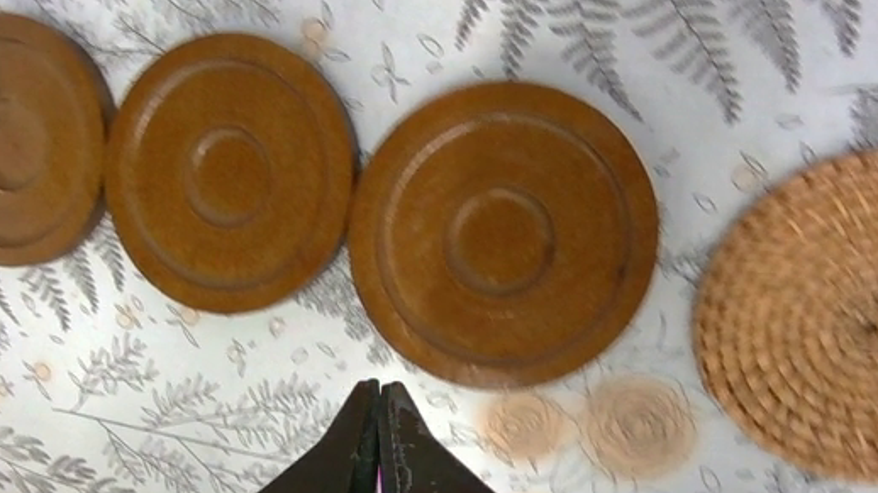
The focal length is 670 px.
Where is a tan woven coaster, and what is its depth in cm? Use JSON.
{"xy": [809, 297], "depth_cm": 21.3}
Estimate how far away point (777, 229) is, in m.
0.212
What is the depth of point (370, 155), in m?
0.252
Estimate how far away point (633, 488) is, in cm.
24.3
